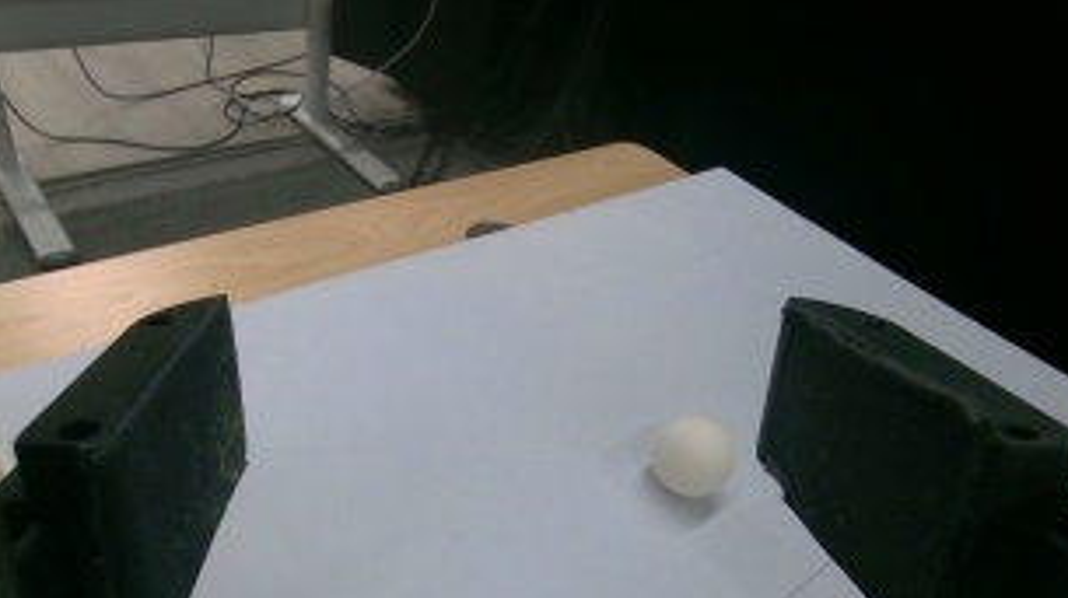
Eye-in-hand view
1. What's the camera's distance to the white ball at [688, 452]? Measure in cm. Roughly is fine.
Roughly 36cm
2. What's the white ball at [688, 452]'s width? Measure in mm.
Roughly 38mm
